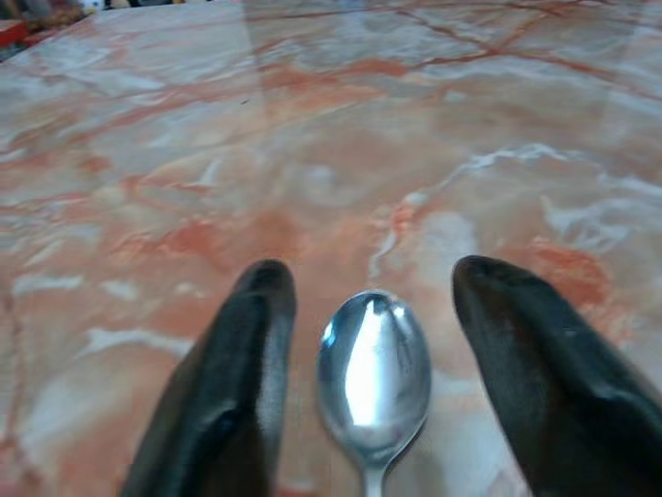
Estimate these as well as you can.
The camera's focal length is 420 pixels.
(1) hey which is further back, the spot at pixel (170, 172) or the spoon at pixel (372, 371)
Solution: the spot at pixel (170, 172)
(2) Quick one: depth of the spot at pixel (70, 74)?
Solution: roughly 439 millimetres
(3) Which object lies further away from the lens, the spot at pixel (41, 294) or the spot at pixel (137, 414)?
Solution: the spot at pixel (41, 294)
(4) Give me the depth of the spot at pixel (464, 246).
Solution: roughly 193 millimetres
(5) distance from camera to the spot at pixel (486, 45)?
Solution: roughly 400 millimetres
